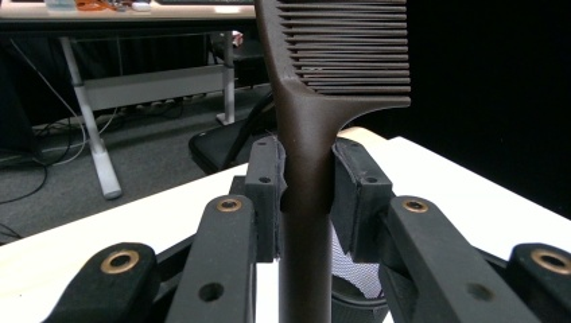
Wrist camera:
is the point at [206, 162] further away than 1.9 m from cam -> No.
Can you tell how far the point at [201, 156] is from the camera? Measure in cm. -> Roughly 88.3 cm.
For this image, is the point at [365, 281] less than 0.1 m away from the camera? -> No.
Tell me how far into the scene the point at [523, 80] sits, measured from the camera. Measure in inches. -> Roughly 35.5 in.
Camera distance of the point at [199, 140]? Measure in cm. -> Roughly 93.0 cm.
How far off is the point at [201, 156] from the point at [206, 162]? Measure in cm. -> Roughly 3.2 cm.
